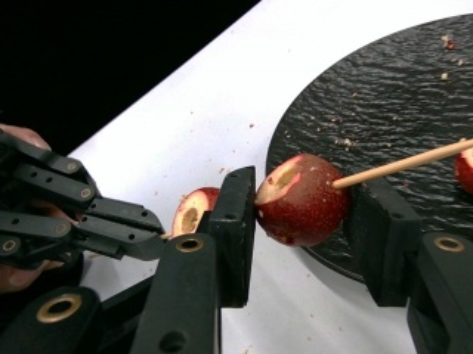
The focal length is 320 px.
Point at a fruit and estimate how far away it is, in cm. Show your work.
Pixel: (300, 205)
Endpoints: (272, 172), (331, 231)
Apparent size = sqrt((331 - 272)^2 + (231 - 172)^2) = 83 px
Real size ≈ 2.4 cm
Depth = focal length * real size / apparent size = 320 * 2.4 / 83 = 9.3 cm
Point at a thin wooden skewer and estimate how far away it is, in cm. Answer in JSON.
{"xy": [351, 180], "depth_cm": 9.1}
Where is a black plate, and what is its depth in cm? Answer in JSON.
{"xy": [379, 111], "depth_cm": 22.6}
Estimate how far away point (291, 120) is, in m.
0.247
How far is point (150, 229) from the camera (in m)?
0.155
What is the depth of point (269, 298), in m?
0.184
